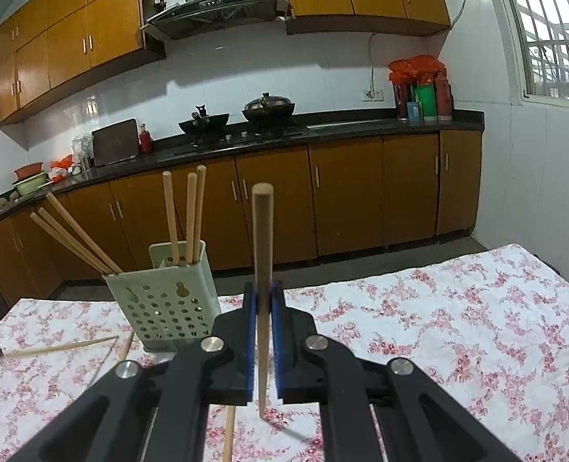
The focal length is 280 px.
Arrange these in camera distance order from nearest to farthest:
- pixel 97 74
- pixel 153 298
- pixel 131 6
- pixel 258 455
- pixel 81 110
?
pixel 258 455
pixel 153 298
pixel 131 6
pixel 97 74
pixel 81 110

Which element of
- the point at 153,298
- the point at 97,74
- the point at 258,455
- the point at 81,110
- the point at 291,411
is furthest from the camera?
the point at 81,110

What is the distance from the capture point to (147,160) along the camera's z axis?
1491mm

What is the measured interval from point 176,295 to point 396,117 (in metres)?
2.06

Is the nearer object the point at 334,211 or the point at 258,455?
the point at 258,455

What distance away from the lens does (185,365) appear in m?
0.06

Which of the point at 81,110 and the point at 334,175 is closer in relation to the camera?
the point at 334,175

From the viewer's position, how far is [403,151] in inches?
55.52

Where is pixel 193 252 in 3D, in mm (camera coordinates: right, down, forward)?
(-96, 23, 283)

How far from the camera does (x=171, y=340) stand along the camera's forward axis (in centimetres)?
34.4

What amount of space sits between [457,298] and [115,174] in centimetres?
164.6

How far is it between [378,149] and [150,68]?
1.69 metres

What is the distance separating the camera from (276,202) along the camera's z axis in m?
1.50

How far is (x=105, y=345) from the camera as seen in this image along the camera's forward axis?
1.158 ft

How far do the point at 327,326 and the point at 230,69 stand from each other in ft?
6.10

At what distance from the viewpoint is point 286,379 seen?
0.07 metres

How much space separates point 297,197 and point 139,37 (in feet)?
4.58

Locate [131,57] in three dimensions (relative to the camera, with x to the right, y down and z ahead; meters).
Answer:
(-0.975, -1.136, 1.332)

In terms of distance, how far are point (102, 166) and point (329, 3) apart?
6.460 feet

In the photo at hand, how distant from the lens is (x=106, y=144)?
5.683 ft

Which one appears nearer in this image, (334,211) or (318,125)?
(334,211)

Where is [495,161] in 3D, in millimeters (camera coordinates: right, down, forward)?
(1326, -416, 1314)

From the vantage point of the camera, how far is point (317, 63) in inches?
66.62
